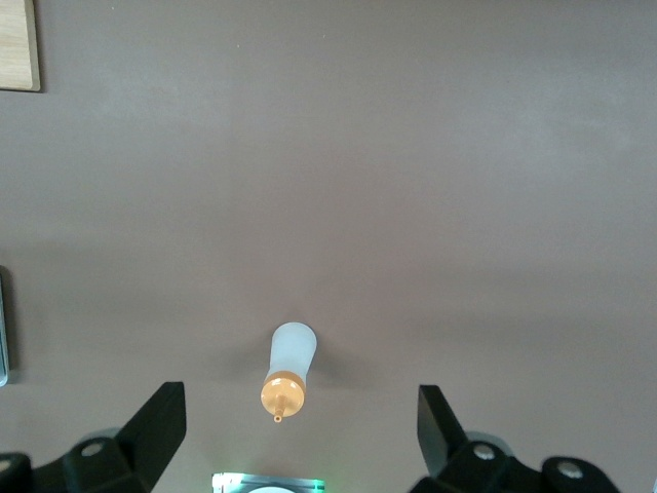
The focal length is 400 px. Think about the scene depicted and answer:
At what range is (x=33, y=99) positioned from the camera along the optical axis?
0.563 meters

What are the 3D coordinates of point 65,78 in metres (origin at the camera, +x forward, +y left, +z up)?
(0.556, 0.376, 0.240)

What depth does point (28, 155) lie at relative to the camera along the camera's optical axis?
0.580 m

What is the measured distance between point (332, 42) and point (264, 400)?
0.478 meters

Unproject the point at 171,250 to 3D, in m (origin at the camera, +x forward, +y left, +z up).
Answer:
(0.608, 0.244, -0.003)

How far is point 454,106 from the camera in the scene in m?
0.558

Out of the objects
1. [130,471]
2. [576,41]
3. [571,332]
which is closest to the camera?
[130,471]

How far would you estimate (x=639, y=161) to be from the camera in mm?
571

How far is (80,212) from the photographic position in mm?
597

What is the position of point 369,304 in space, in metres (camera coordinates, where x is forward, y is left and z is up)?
(0.622, -0.059, -0.088)

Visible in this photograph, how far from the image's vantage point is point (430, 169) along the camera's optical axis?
0.577 meters

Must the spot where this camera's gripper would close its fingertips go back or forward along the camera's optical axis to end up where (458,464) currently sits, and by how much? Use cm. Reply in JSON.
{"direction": "back", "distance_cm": 6.4}

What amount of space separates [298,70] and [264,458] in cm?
63.0

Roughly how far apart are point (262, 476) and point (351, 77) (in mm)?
669

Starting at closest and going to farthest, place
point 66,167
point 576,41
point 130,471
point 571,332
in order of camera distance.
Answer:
point 130,471 → point 576,41 → point 66,167 → point 571,332

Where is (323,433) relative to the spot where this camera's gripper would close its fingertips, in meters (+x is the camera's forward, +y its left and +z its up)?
(0.508, 0.001, -0.256)

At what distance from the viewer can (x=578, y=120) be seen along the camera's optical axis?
0.560 metres

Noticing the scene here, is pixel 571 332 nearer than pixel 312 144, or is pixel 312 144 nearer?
pixel 312 144

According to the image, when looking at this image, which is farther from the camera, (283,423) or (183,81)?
(283,423)

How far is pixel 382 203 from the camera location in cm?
58.8

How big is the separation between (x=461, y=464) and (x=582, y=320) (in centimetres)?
64.1

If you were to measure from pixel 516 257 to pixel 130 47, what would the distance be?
635 mm

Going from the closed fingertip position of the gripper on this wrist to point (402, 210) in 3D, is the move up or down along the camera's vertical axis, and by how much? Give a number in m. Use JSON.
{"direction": "up", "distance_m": 0.116}

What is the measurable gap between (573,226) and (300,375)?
1.494ft

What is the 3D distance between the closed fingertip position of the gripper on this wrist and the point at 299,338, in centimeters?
43.7

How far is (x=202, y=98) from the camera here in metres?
0.560

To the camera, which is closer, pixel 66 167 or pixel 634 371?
pixel 66 167
